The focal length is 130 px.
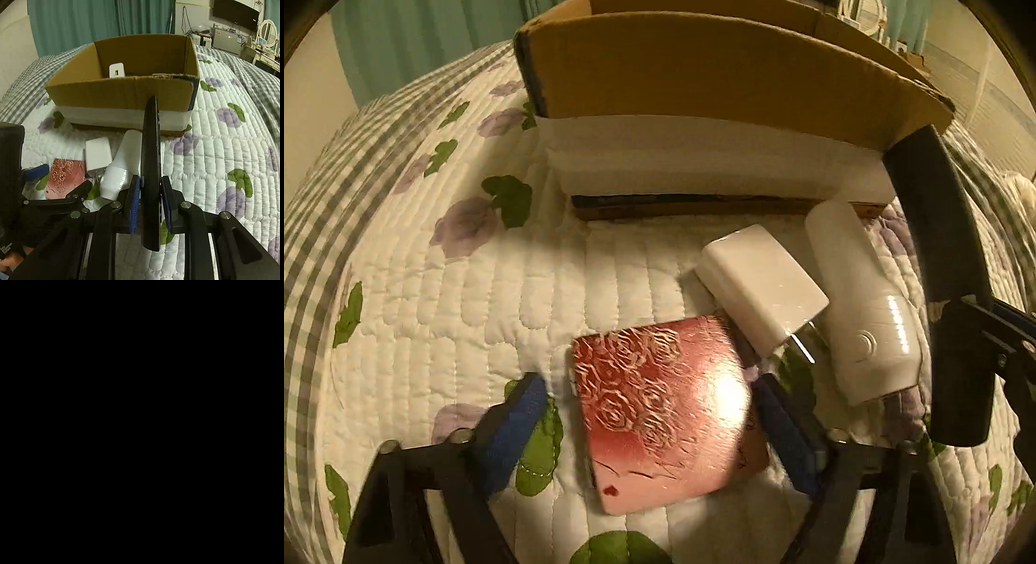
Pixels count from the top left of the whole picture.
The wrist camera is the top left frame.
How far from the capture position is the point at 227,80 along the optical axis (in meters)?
0.263

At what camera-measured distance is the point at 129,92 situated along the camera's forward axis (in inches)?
5.49

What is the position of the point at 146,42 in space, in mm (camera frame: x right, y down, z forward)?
(10, -212, 230)

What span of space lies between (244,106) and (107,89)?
0.256 meters

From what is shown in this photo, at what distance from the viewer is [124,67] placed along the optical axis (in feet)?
0.977

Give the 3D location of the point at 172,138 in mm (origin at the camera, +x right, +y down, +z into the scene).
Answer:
(51, -3, 203)

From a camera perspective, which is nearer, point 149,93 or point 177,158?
point 149,93

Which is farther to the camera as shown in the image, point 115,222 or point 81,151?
point 81,151

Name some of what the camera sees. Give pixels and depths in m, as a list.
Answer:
- open brown cardboard box (125, 91): 0.138 m

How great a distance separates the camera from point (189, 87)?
0.120 metres

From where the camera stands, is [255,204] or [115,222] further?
[255,204]

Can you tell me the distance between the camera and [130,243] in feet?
0.398

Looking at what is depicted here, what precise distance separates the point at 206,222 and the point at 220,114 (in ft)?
0.649

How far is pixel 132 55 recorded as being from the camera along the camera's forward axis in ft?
0.873

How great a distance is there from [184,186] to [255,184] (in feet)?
0.348

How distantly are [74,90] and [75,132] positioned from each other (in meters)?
0.103

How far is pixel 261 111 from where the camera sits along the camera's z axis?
182 millimetres

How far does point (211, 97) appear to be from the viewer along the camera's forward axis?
227 mm
